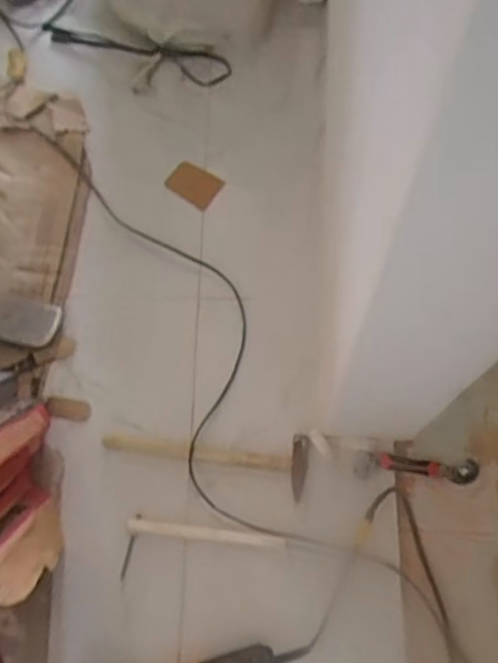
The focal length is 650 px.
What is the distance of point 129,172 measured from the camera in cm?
128.8

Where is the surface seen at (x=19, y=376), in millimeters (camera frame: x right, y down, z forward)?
(-385, 76, 1110)

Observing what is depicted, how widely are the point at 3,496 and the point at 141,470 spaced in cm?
21.7

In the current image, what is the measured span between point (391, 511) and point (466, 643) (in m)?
0.220

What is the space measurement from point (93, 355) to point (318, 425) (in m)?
0.397

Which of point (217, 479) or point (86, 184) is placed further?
point (86, 184)

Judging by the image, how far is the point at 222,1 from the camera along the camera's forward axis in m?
1.313

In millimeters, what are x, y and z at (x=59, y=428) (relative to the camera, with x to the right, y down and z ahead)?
(-307, 158, 1077)

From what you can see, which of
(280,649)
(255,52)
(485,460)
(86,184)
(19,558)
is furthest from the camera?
(255,52)

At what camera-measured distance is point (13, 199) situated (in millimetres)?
1241

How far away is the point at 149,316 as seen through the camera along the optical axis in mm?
1149

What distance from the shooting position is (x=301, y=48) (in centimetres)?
148.4

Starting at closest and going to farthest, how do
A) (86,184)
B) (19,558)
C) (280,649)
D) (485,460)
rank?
(19,558), (280,649), (485,460), (86,184)

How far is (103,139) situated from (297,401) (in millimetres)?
645

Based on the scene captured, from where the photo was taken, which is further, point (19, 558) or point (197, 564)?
point (197, 564)

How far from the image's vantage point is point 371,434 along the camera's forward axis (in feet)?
3.470

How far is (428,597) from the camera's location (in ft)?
3.231

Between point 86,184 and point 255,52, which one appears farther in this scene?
point 255,52

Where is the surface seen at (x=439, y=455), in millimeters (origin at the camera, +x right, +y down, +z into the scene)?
(316, 206, 1073)

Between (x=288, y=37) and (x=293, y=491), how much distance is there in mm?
1006

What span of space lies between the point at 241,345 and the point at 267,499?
0.269 metres

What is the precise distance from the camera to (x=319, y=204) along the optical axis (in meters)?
1.173

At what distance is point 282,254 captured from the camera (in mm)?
1199
